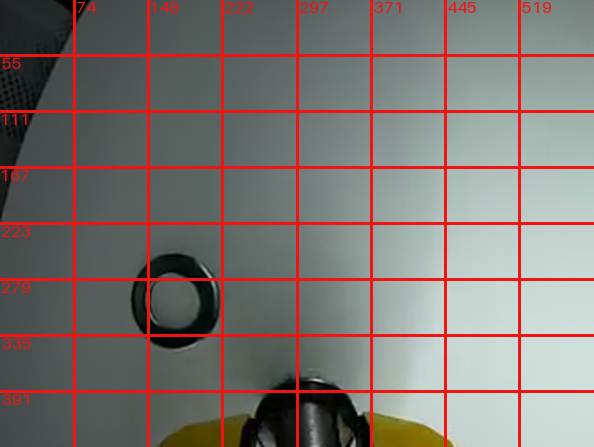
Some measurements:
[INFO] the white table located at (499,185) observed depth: 15 cm
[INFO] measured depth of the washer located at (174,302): 14 cm
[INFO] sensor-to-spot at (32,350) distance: 13 cm
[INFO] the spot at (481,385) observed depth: 13 cm
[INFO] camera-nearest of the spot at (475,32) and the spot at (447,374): The spot at (447,374)
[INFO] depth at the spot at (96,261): 14 cm
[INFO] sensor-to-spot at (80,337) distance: 13 cm
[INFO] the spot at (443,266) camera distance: 14 cm
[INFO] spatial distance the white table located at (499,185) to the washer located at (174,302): 14 cm
